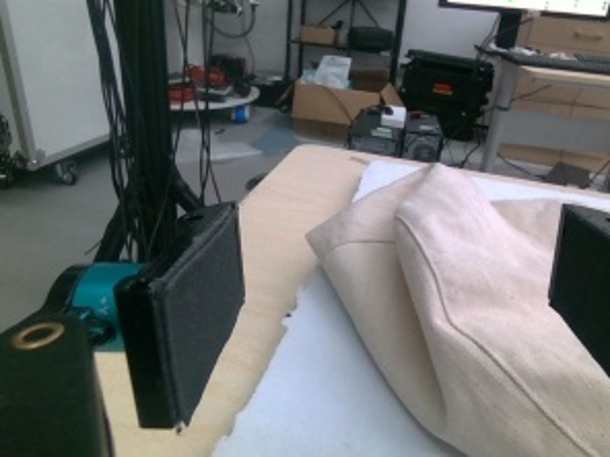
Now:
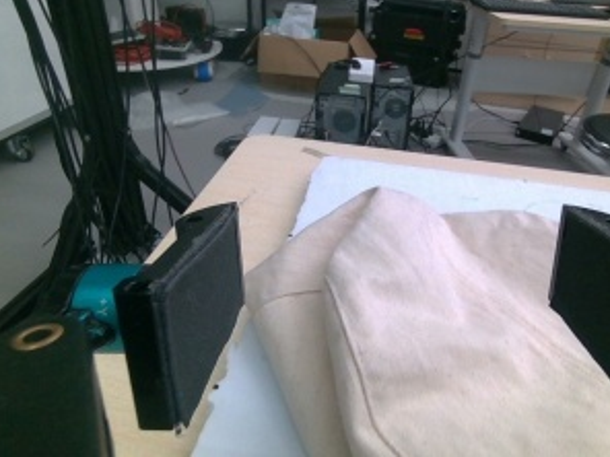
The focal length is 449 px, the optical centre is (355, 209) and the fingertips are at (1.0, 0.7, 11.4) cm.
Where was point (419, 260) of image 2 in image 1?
[478, 215]
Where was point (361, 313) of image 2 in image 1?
[434, 237]
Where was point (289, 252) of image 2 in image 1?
[355, 209]
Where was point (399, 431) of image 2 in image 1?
[471, 326]
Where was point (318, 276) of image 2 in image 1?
[382, 228]
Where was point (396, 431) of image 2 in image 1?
[469, 325]
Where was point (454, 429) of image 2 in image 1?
[519, 333]
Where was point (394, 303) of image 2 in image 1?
[459, 239]
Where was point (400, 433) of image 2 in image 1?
[473, 327]
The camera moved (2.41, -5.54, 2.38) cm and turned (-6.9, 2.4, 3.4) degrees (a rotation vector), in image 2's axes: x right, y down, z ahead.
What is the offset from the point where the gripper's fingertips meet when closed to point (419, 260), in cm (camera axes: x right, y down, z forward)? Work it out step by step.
Same point in image 1: (478, 215)
Lens distortion: small
With the camera's turn undone = (478, 215) rotated by (6.9, -2.4, -3.4) degrees = (457, 154)
Parallax in y = 154 − 260 = -106 px
Pixels from centre = 154 − 209 = -55 px
Depth = (focal length × move down − pixels from centre × move ahead) / parallax = (449 × (-5.54) − (-55) × 2.38) / (-106) = (-2487.46 − (-130.9)) / (-106) = -2356.56 / (-106) = 22.2 cm
Right of the camera = (x − centre x) × depth / focal length = (419 − 355) × 22.2 / 449 = 3.2 cm
Down from the camera = (y − centre y) × depth / focal length = (260 − 209) × 22.2 / 449 = 2.5 cm
From the fingertips = (right, down, depth) − fingertips = (3.2, 2.5, 22.2) − (1.0, 0.7, 11.4) = (2.2, 1.8, 10.8) cm
Between the fingers? no
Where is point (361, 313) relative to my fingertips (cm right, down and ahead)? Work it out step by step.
Same point in image 1: (434, 237)
Lens distortion: small
With the camera's turn undone = (434, 237) rotated by (6.9, -2.4, -3.4) degrees = (415, 179)
Parallax in y = 179 − 313 = -134 px
Pixels from centre = 179 − 209 = -30 px
Depth = (focal length × move down − pixels from centre × move ahead) / parallax = (449 × (-5.54) − (-30) × 2.38) / (-134) = (-2487.46 − (-71.4)) / (-134) = -2416.06 / (-134) = 18.0 cm
Right of the camera = (x − centre x) × depth / focal length = (361 − 355) × 18.0 / 449 = 0.2 cm
Down from the camera = (y − centre y) × depth / focal length = (313 − 209) × 18.0 / 449 = 4.2 cm
From the fingertips = (right, down, depth) − fingertips = (0.2, 4.2, 18.0) − (1.0, 0.7, 11.4) = (-0.8, 3.5, 6.6) cm
Between the fingers? no
